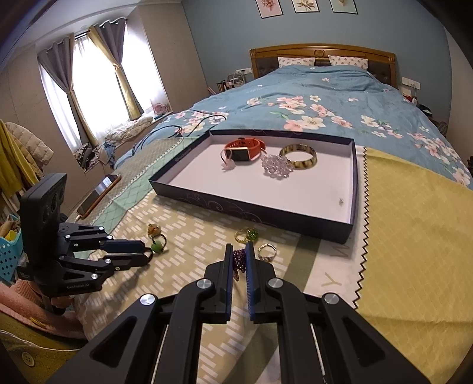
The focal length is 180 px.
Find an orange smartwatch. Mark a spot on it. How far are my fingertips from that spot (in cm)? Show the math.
Where the fingertips would meet: pixel (239, 254), depth ≈ 12.9 cm
Orange smartwatch: pixel (244, 148), depth ≈ 28.8 cm
Forward = object depth - fingertip depth = 28.8 - 12.9 = 15.9 cm
Right of the fingertips ≈ 1.0 cm
Down from the fingertips ≈ -12.8 cm
Straight-line distance = sqrt(forward^2 + right^2 + down^2) = sqrt(15.9^2 + 1.0^2 + (-12.8)^2) = 20.4 cm
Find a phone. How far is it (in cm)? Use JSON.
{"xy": [111, 180], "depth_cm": 39.2}
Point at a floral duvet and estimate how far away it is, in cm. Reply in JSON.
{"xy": [340, 100], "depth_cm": 75.3}
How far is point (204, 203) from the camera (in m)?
0.234
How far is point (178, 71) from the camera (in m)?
2.034
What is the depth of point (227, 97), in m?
1.186
